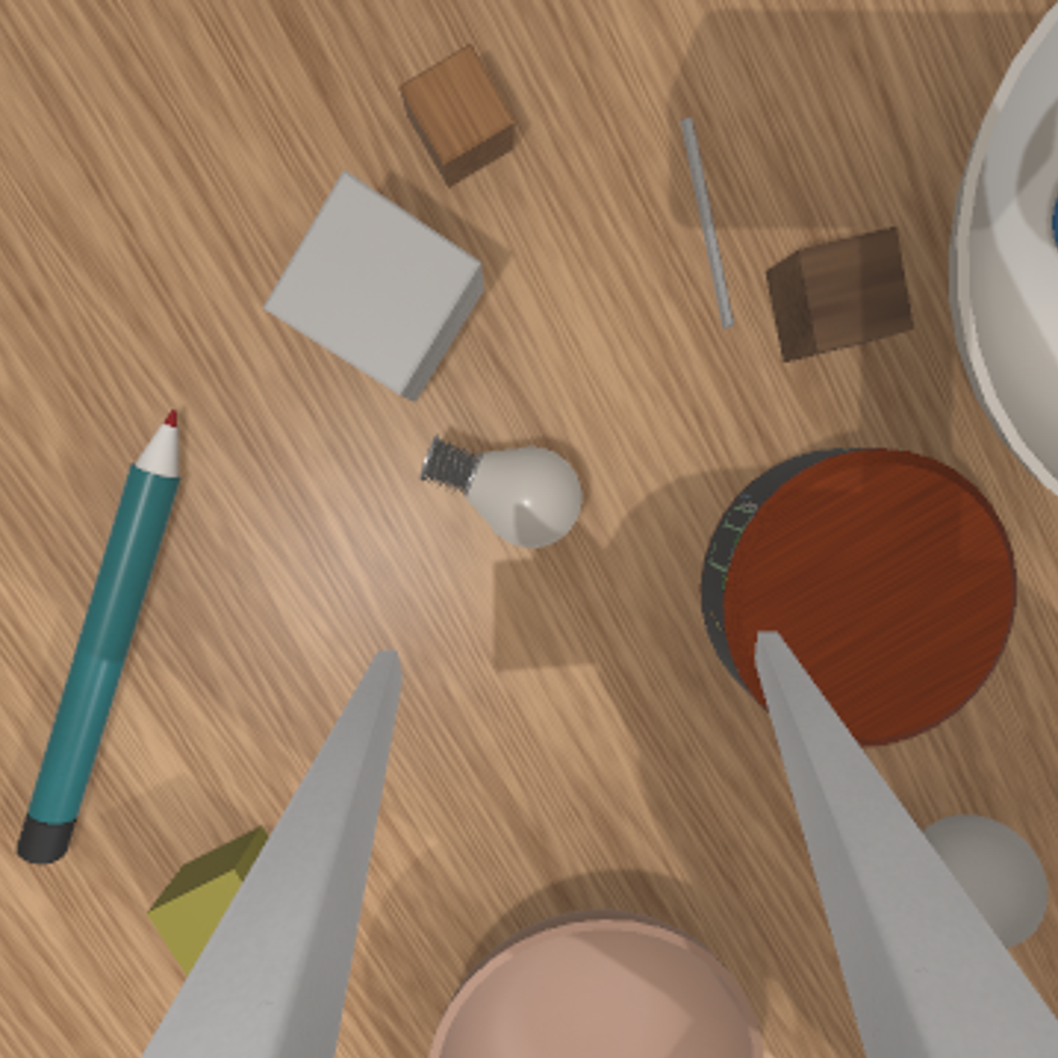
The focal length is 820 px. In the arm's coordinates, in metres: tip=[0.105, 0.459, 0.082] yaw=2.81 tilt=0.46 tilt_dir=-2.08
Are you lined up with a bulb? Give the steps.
Bulb: pixel (511, 490)
Going straight down, the gripper lands at: (540, 554)
Error right in the image: about -0.008 m
Error up in the image: about 0.021 m
Image right, in the arm's axes = (cos(yaw), sin(yaw)) = (cos(2.81), sin(2.81)) = (-0.946, 0.326)
Image up, in the arm's axes = (-sin(yaw), cos(yaw)) = (-0.326, -0.946)
Move = error right * image right + error up * image up = -0.008 * (-0.946, 0.326) + 0.021 * (-0.326, -0.946) = (0.001, -0.022) m
Target = tip + move = (0.105, 0.459) + (0.001, -0.022) = (0.106, 0.437) m
Distance to move = sqrt(0.001^2 + (-0.022)^2) = 0.022 m
Lined up (within 0.02 m)? 0.022 >= 0.02, so no
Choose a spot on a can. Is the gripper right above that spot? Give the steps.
Can: pixel (864, 584)
Going straight down, the gripper lands at: (540, 554)
Error right in the image: about 0.087 m
Error up in the image: about -0.009 m
Image right, in the arm's axes = (cos(yaw), sin(yaw)) = (cos(2.81), sin(2.81)) = (-0.946, 0.326)
Image up, in the arm's axes = (-sin(yaw), cos(yaw)) = (-0.326, -0.946)
Move = error right * image right + error up * image up = 0.087 * (-0.946, 0.326) + (-0.009) * (-0.326, -0.946) = (-0.079, 0.037) m
Target = tip + move = (0.105, 0.459) + (-0.079, 0.037) = (0.026, 0.496) m
Distance to move = sqrt((-0.079)^2 + 0.037^2) = 0.087 m
Lined up (within 0.02 m)? 0.087 >= 0.02, so no
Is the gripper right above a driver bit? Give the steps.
Driver bit: pixel (708, 222)
Going straight down, the gripper lands at: (540, 554)
Error right in the image: about 0.054 m
Error up in the image: about 0.094 m
Image right, in the arm's axes = (cos(yaw), sin(yaw)) = (cos(2.81), sin(2.81)) = (-0.946, 0.326)
Image up, in the arm's axes = (-sin(yaw), cos(yaw)) = (-0.326, -0.946)
Move = error right * image right + error up * image up = 0.054 * (-0.946, 0.326) + 0.094 * (-0.326, -0.946) = (-0.082, -0.071) m
Target = tip + move = (0.105, 0.459) + (-0.082, -0.071) = (0.023, 0.388) m
Distance to move = sqrt((-0.082)^2 + (-0.071)^2) = 0.108 m
Lined up (within 0.02 m)? 0.108 >= 0.02, so no
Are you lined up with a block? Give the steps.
Block: pixel (378, 287)
Going straight down, the gripper lands at: (540, 554)
Error right in the image: about -0.037 m
Error up in the image: about 0.073 m
Image right, in the arm's axes = (cos(yaw), sin(yaw)) = (cos(2.81), sin(2.81)) = (-0.946, 0.326)
Image up, in the arm's axes = (-sin(yaw), cos(yaw)) = (-0.326, -0.946)
Move = error right * image right + error up * image up = -0.037 * (-0.946, 0.326) + 0.073 * (-0.326, -0.946) = (0.011, -0.081) m
Target = tip + move = (0.105, 0.459) + (0.011, -0.081) = (0.116, 0.378) m
Distance to move = sqrt(0.011^2 + (-0.081)^2) = 0.082 m
Lined up (within 0.02 m)? 0.082 >= 0.02, so no
